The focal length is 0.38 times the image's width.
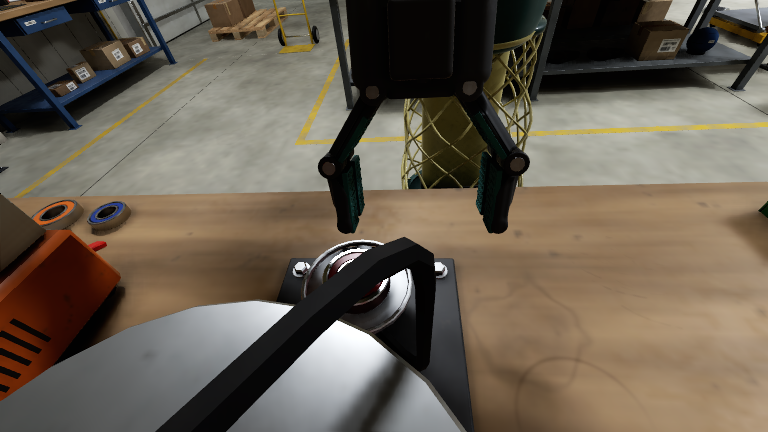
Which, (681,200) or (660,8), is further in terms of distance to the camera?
(660,8)

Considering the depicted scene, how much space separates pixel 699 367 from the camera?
0.271 metres

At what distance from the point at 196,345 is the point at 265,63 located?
420.8 centimetres

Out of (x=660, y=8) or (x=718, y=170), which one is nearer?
(x=718, y=170)

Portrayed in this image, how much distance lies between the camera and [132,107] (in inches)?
119.19

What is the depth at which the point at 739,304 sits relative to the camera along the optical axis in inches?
12.10

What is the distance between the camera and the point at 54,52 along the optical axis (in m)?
3.284

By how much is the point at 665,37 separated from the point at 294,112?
2831 millimetres

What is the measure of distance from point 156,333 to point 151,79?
462.1 cm

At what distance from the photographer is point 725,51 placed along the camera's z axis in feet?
7.676

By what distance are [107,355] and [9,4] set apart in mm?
4326

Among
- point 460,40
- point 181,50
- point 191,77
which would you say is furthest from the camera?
point 181,50

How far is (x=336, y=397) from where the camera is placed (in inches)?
3.35

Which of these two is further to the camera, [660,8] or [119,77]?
[119,77]

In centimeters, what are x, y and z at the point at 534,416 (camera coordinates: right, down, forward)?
(12.3, 16.4, 25.6)

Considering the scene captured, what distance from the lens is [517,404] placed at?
263 mm

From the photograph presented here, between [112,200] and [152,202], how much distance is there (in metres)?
0.077

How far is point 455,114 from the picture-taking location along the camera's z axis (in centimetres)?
116.3

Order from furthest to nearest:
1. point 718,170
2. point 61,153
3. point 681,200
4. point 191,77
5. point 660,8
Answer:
point 191,77 → point 660,8 → point 61,153 → point 718,170 → point 681,200

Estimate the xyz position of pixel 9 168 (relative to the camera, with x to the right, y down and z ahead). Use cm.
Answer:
(-284.9, -36.1, 236.9)

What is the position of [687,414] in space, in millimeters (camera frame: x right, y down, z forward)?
(242, 158, 248)

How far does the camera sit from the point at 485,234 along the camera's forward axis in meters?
0.398

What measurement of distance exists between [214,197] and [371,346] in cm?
49.1
